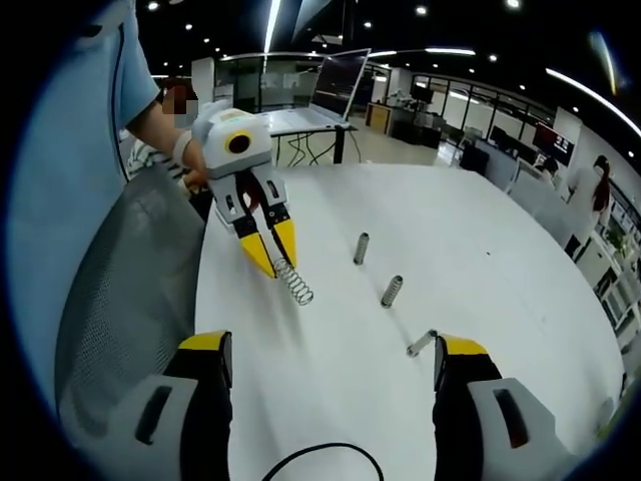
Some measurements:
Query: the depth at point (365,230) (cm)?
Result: 41.4 cm
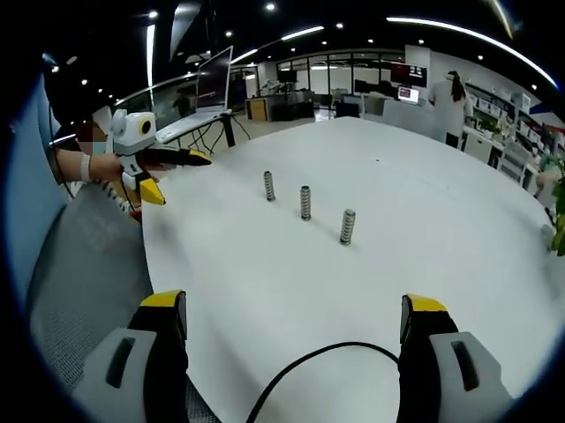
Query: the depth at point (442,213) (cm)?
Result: 28.4 cm
